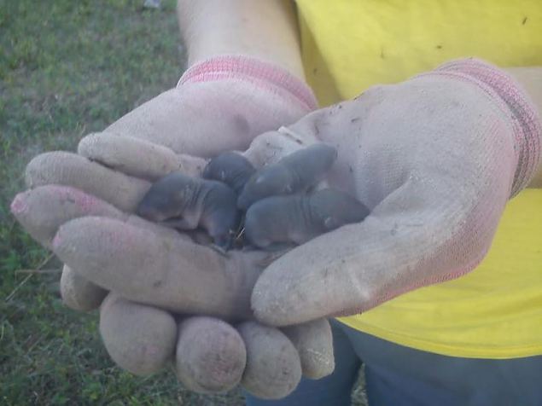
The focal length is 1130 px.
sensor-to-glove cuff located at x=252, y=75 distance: 64.1 cm
